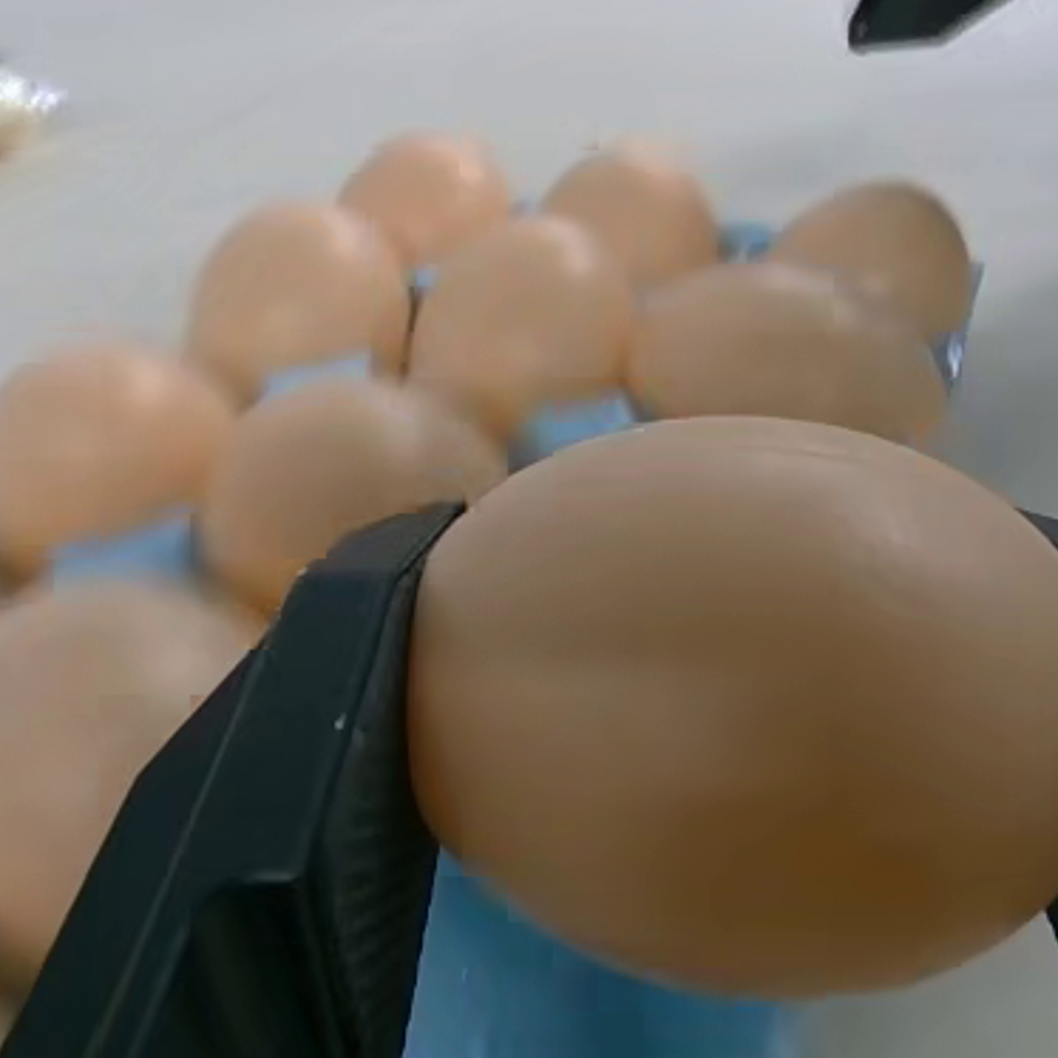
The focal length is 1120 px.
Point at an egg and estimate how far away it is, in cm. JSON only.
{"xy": [761, 716], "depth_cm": 6.7}
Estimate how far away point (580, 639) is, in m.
0.071
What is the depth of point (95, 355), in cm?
17.5
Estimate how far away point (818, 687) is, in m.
0.067
